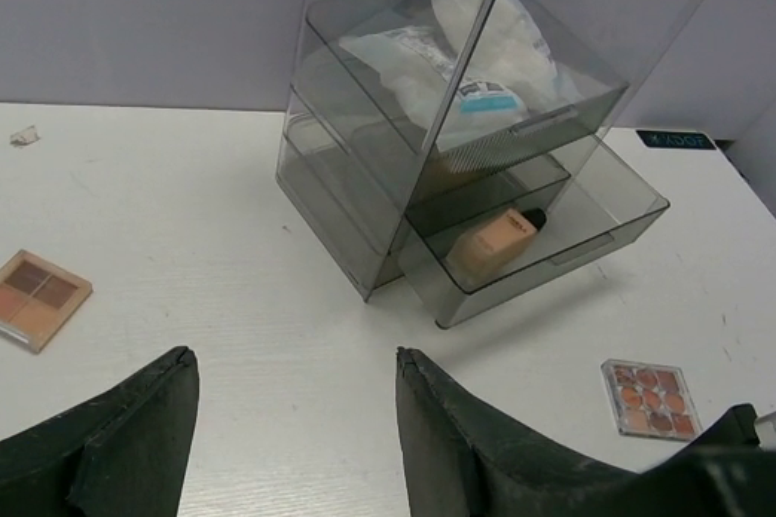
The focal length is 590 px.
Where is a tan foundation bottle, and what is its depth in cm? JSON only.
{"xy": [494, 244], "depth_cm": 45.2}
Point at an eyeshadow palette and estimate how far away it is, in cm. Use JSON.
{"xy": [27, 300], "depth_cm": 44.8}
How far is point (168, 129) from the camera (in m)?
0.595
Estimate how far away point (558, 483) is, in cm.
6.4
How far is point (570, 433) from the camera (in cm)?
46.7
